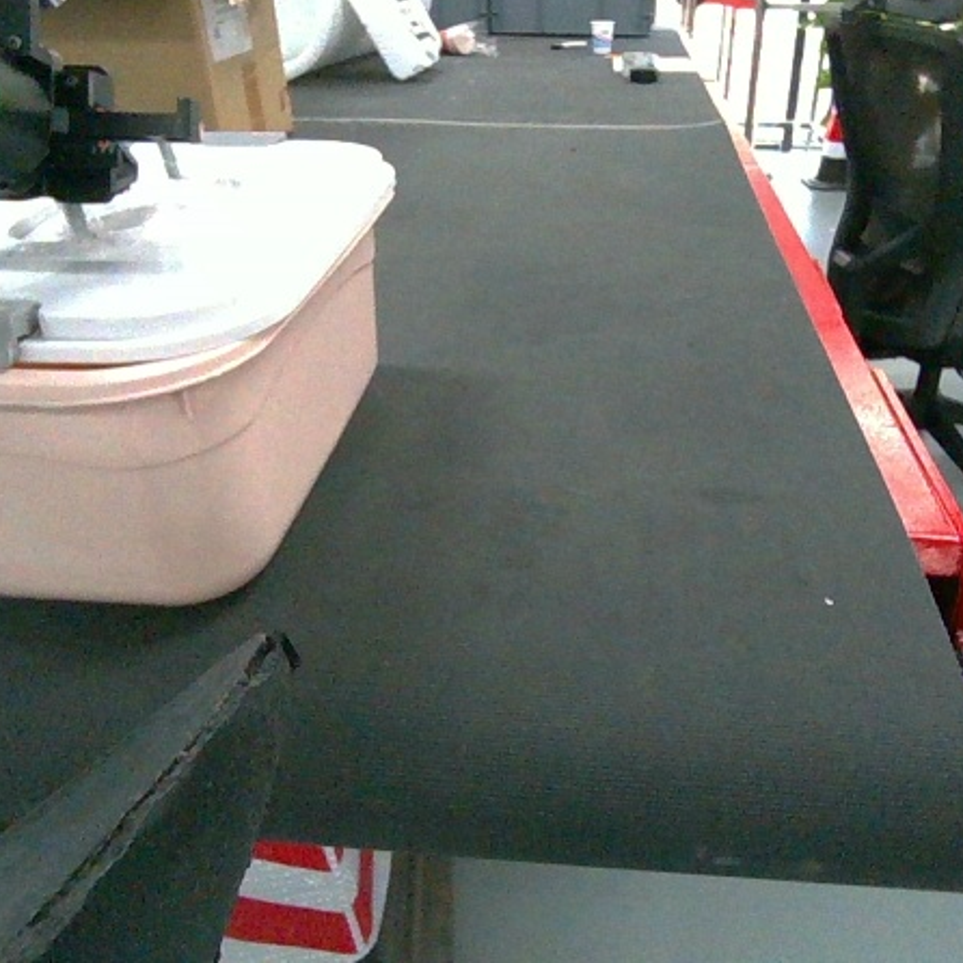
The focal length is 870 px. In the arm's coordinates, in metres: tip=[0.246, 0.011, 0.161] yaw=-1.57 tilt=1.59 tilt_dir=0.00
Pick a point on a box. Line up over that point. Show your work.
Box: at (113, 469)
Spot straight below the gripper: below the image
Error right in the image ≈ -0.199 m
Error up in the image ≈ 0.236 m
Image right, in the arm's axes = (cos(yaw), sin(yaw)) = (cos(-1.57), sin(-1.57)) = (0.001, -1.000)
Image up, in the arm's axes = (-sin(yaw), cos(yaw)) = (1.000, 0.001)
Move = error right · image right + error up · image up = -0.199 · (0.001, -1.000) + 0.236 · (1.000, 0.001) = (0.236, 0.199) m
Target = tip + move = (0.246, 0.011) + (0.236, 0.199) = (0.482, 0.210) m
Length of the move = √(0.236² + 0.199²) = 0.309 m
Already lined up (within 0.02 m)? 0.309 ≥ 0.02, so no
